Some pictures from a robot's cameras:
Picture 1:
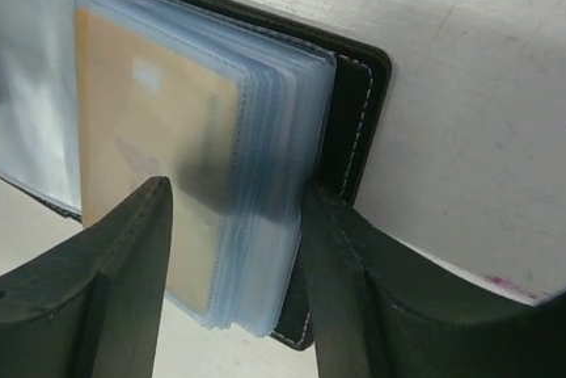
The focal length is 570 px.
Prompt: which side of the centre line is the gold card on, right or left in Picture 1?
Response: Left

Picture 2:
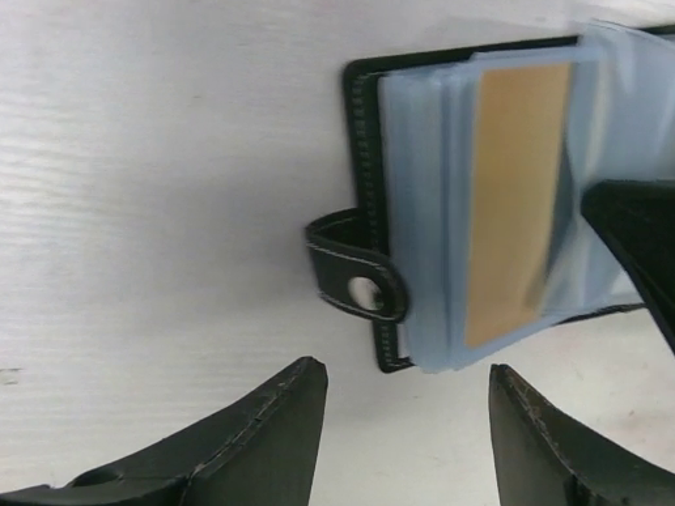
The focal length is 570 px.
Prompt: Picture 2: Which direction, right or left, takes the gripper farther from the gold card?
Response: Left

